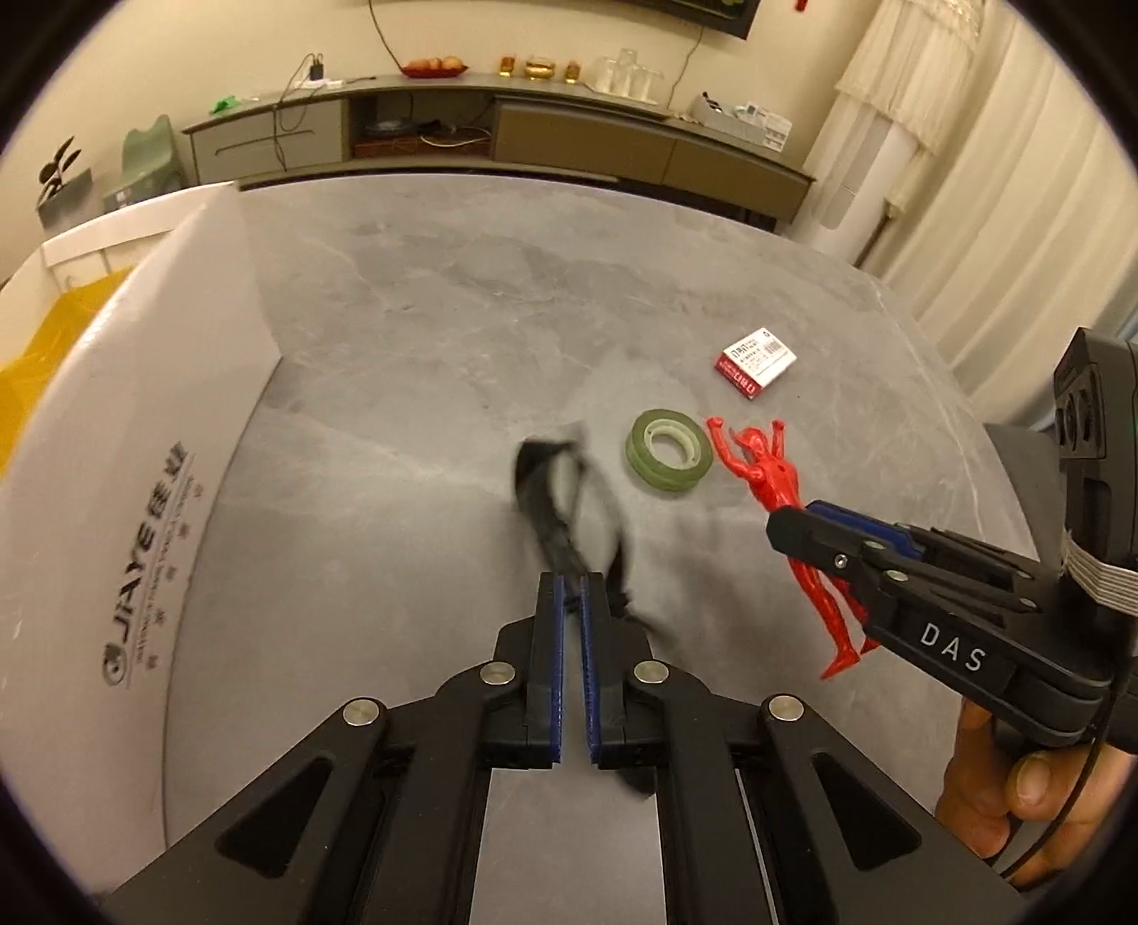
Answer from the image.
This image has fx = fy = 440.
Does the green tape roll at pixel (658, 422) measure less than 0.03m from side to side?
no
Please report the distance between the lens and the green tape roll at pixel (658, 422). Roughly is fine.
I'd estimate 0.24m.
